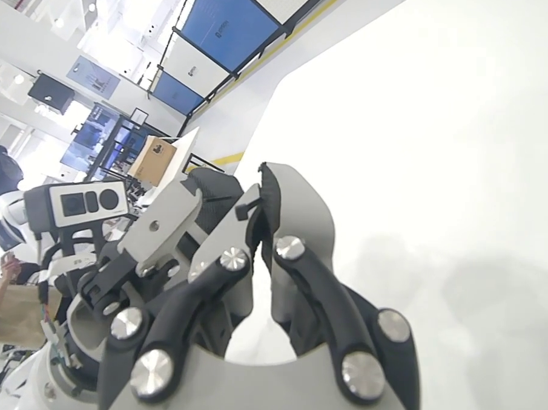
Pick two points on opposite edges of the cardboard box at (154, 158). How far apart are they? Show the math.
Physical size ~ 29.6 cm
Endpoints: (141, 182), (164, 140)
Apparent size = sqrt((164 - 141)**2 + (182 - 140)**2) = 48 px
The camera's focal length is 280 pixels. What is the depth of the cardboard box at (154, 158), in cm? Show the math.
Depth = focal length * physical size / apparent size = 280 * 29.6 / 48 = 172.7 cm
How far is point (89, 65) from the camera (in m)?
4.771
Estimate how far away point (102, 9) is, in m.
4.802
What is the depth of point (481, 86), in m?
0.245
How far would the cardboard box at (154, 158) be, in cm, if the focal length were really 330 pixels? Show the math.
Depth = focal length * physical size / apparent size = 330 * 29.6 / 48 = 203.5 cm
